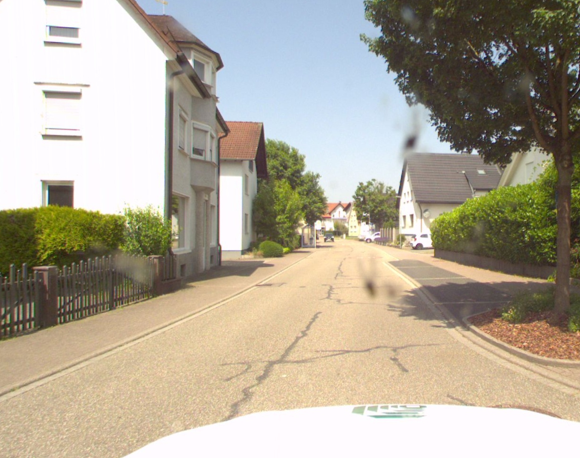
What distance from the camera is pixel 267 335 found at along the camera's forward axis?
7409 mm

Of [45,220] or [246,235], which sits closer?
[45,220]

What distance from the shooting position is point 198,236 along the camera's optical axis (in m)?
18.3

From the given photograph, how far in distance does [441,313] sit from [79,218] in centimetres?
881

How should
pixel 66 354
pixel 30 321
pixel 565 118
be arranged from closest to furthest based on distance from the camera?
1. pixel 66 354
2. pixel 565 118
3. pixel 30 321

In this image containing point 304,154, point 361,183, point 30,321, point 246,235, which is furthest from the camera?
point 361,183

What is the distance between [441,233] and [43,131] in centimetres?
1894

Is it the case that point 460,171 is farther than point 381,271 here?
Yes

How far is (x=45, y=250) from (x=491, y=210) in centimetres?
1380

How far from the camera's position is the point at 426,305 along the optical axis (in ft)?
31.1

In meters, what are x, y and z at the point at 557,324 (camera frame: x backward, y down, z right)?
(-6.10, 1.40, 3.94)

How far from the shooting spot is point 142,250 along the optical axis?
12.9 meters

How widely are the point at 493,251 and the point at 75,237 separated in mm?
13578

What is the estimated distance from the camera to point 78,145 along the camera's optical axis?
14.1m

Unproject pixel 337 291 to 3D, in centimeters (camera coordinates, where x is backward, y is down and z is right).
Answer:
(-1285, 173, 142)

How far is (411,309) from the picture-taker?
9.08 m

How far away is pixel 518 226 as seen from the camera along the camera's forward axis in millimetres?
14057

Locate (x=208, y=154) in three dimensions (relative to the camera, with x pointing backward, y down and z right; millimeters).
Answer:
(-18283, -2785, -2834)

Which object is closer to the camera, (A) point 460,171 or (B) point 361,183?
(A) point 460,171

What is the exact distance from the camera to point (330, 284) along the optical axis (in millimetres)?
14726

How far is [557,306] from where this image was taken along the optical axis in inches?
260

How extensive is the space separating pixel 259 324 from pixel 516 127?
5519 mm

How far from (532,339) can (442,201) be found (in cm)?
3775
